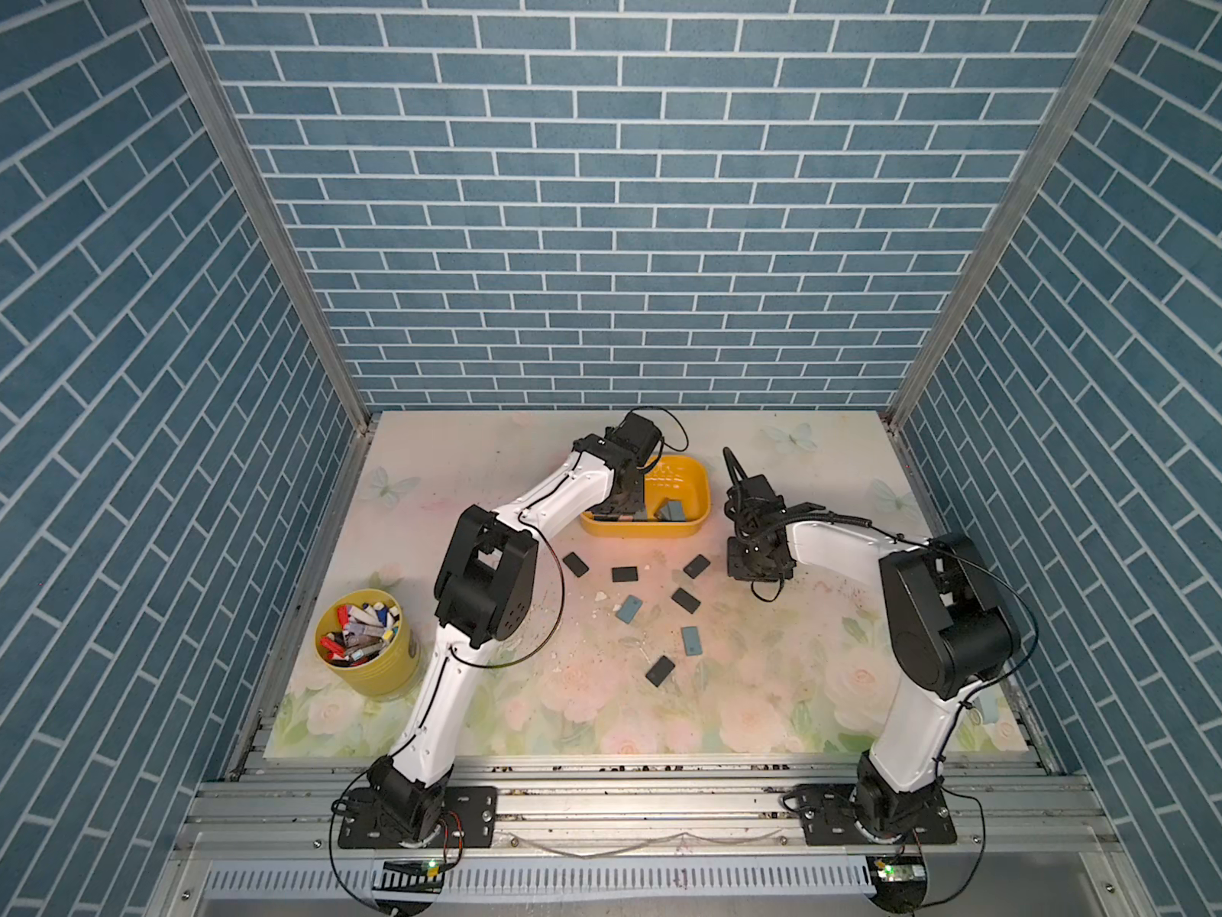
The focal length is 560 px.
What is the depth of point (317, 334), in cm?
107.5
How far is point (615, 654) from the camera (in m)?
0.90
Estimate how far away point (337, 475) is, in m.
1.19
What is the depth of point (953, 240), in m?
0.95
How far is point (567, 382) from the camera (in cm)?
119.6
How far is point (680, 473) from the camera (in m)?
1.11
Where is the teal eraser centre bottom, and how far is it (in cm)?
(693, 646), 90.1 cm
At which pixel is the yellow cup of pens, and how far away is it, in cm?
(363, 637), 80.7 cm
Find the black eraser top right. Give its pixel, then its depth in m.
(699, 564), 1.000 m
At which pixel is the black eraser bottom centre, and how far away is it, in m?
(656, 675), 0.874 m
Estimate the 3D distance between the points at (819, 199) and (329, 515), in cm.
106.8
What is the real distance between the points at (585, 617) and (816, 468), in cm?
57.3
